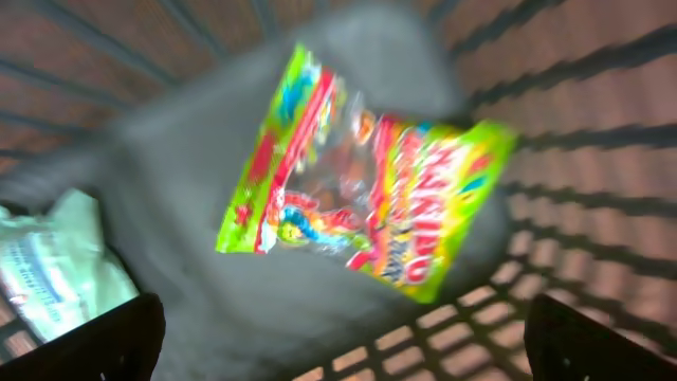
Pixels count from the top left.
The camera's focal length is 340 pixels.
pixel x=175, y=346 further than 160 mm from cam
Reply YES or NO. YES.
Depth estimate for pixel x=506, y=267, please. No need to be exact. About 259 mm from the camera.
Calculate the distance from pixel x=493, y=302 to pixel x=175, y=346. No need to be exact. The distance is about 246 mm.
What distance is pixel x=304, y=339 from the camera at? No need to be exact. I'd say 277 mm.
